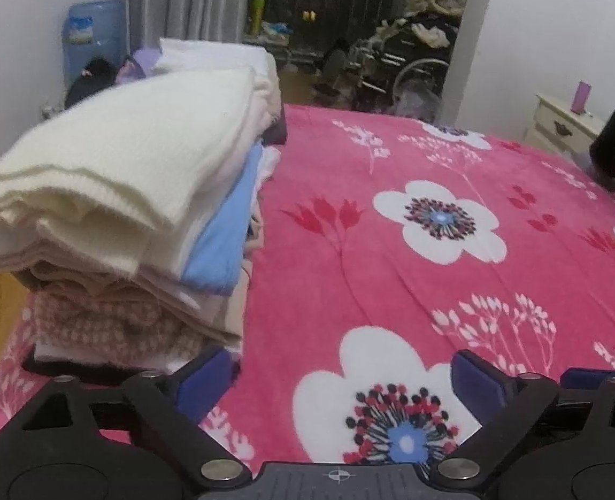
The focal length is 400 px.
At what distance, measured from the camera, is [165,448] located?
0.068 metres

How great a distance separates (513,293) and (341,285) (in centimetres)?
25.2

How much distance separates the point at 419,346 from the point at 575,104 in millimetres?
1748

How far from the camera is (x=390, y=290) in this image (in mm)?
502

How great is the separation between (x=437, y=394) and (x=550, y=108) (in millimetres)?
1797

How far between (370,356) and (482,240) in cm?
33.0

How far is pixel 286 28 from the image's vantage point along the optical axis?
229.4 cm

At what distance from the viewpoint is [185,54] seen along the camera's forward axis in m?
0.628

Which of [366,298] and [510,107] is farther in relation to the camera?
[510,107]

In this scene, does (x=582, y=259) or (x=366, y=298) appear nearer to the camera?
(x=366, y=298)

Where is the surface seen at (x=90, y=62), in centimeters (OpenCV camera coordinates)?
(-73.8, -62.6, 110.3)

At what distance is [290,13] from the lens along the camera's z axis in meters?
2.896

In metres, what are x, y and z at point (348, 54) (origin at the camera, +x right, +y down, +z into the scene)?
(0.235, -1.208, 2.278)

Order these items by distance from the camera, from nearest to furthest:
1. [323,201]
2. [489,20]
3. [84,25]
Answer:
[323,201] < [84,25] < [489,20]

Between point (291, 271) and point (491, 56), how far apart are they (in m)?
1.797

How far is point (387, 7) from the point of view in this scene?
112.91 inches

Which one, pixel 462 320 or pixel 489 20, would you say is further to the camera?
pixel 489 20

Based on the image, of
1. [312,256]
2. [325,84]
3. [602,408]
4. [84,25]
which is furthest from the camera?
[325,84]

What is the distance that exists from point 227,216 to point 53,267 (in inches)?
6.10

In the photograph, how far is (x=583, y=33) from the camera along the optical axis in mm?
1501

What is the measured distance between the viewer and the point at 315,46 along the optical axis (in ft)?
10.026

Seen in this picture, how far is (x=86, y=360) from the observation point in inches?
12.85

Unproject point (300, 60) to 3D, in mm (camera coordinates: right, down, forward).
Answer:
(-83, -1538, 3020)
